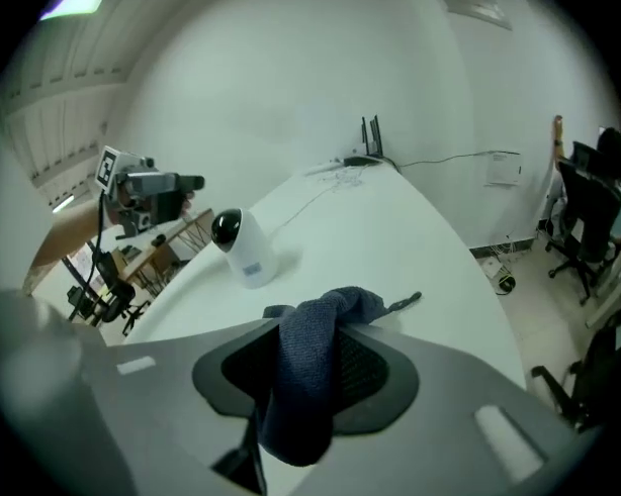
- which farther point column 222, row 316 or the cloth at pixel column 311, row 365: point column 222, row 316
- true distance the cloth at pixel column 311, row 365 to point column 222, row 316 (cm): 15.8
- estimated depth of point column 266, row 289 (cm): 19.9
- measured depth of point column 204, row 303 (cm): 20.6
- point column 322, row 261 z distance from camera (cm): 21.4
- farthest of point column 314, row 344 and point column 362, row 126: point column 362, row 126
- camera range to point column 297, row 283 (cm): 19.2
